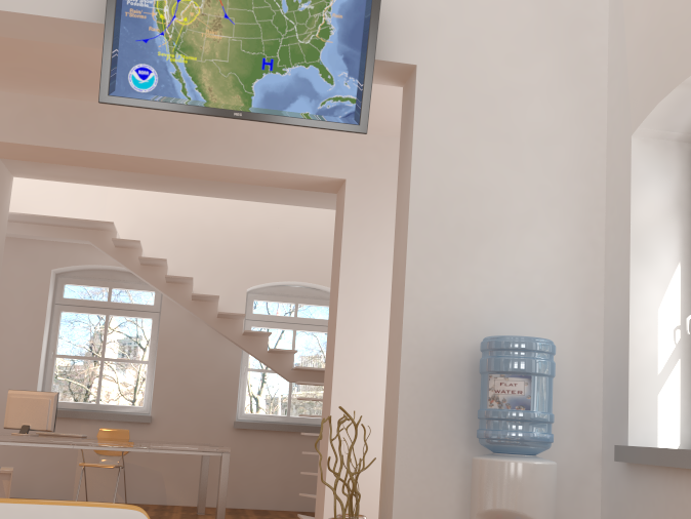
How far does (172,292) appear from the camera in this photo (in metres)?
10.3

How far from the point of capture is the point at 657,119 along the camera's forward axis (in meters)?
4.68

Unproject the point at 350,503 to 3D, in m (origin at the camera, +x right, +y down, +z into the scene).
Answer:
(0.02, 1.30, 4.82)

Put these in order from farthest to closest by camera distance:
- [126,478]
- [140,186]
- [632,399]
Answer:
[126,478] → [140,186] → [632,399]

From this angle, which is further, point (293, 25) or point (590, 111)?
point (590, 111)

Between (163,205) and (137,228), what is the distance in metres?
0.41

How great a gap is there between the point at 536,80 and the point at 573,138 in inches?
15.4

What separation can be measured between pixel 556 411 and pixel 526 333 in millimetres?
440

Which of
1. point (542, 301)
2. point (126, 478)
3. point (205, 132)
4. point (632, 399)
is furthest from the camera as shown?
point (126, 478)

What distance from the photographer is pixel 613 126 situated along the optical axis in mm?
5052

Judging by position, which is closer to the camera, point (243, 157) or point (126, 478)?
point (243, 157)

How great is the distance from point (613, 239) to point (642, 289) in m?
0.37

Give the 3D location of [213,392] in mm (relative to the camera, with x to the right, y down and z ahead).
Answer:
(-1565, 1579, 10821)

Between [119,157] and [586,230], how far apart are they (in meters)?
3.88

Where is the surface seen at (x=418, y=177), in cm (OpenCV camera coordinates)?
(40, -44, 491)

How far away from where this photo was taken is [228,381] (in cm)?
1087

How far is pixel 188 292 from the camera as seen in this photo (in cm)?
1030

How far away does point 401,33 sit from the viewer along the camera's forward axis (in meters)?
5.04

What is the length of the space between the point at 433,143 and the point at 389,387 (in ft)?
4.44

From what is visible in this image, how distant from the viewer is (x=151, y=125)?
23.7 feet

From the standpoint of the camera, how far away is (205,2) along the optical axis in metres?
4.67

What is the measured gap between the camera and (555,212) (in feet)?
16.4
